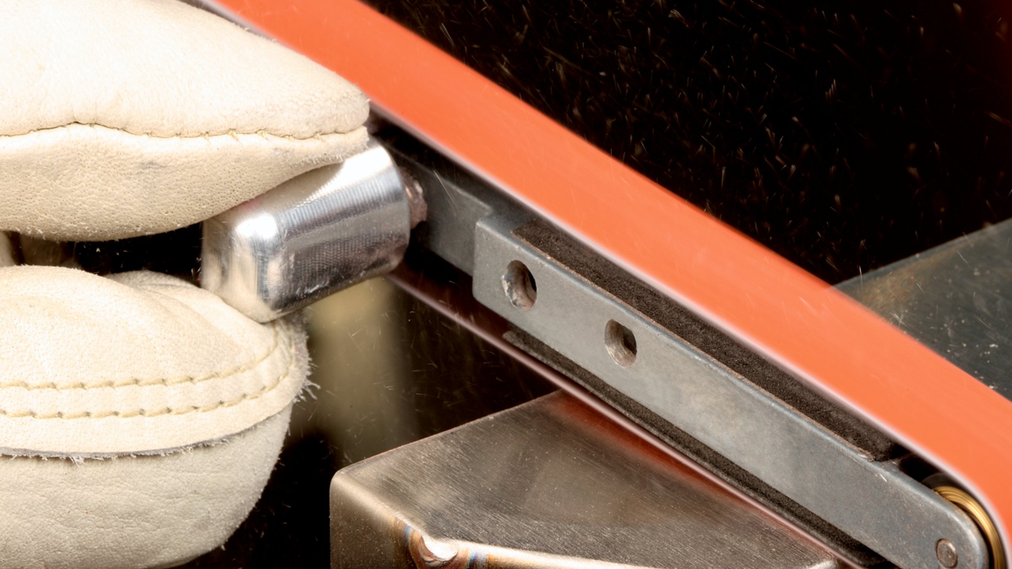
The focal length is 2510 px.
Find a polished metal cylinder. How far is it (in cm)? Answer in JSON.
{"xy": [311, 235], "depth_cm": 43.9}
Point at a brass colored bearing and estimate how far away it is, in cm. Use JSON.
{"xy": [991, 543], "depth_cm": 39.4}
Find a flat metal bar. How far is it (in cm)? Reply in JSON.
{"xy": [735, 415], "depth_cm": 41.9}
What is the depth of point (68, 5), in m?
0.42
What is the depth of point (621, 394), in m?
0.44
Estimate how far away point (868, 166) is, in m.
0.66
